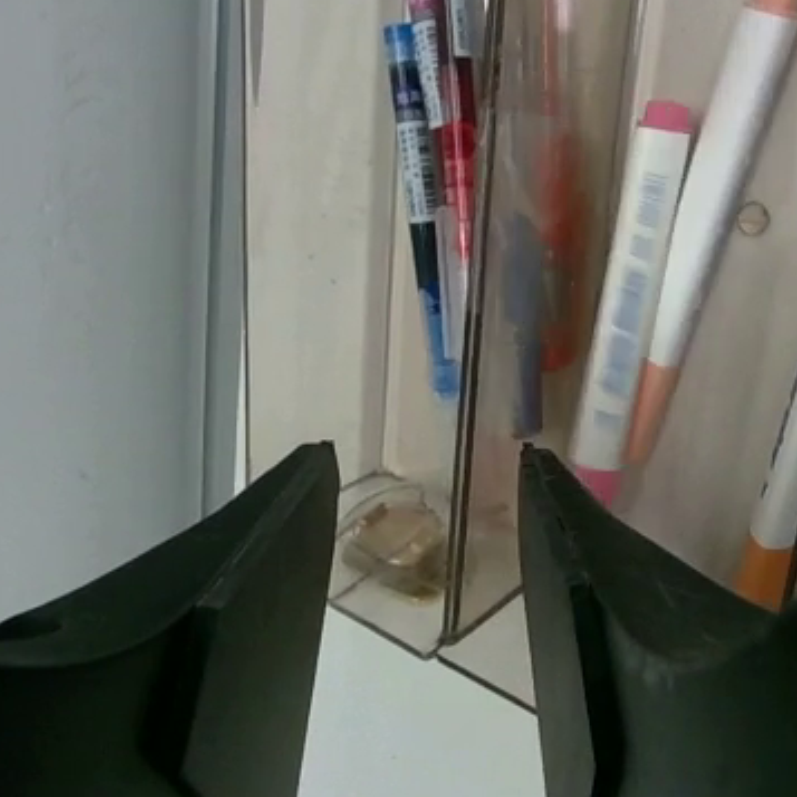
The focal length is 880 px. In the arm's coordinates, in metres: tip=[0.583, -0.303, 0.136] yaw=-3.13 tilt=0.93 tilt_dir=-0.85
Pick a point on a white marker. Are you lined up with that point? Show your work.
White marker: at (766, 32)
Spot straight below the gripper: (701, 359)
Error right in the image ≈ 0.015 m
Error up in the image ≈ 0.079 m
Image right, in the arm's axes = (cos(yaw), sin(yaw)) = (cos(-3.13), sin(-3.13)) = (-1.000, -0.012)
Image up, in the arm's axes = (-sin(yaw), cos(yaw)) = (0.012, -1.000)
Move = error right * image right + error up * image up = 0.015 * (-1.000, -0.012) + 0.079 * (0.012, -1.000) = (-0.014, -0.079) m
Goal = tip + move = (0.583, -0.303) + (-0.014, -0.079) = (0.569, -0.382) m
Distance to move = sqrt((-0.014)^2 + (-0.079)^2) = 0.080 m
Lined up (within 0.02 m)? 0.080 >= 0.02, so no
